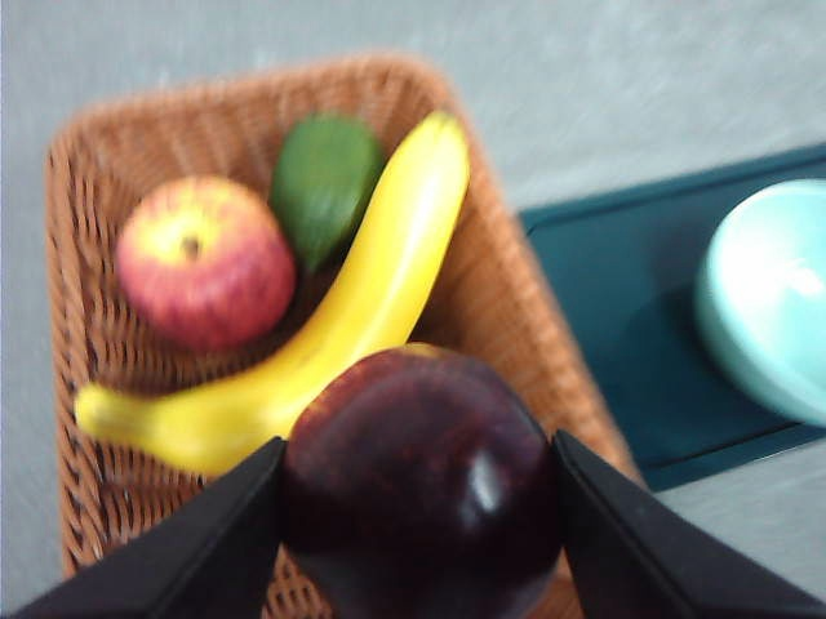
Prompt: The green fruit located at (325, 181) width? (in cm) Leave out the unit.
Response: 4.8

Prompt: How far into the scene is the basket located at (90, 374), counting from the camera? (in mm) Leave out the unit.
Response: 231

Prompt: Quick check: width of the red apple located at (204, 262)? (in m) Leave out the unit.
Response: 0.068

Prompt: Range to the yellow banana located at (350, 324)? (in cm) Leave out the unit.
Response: 25.4

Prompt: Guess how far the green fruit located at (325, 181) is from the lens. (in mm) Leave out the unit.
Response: 272

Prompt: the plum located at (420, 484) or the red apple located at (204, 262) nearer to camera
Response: plum

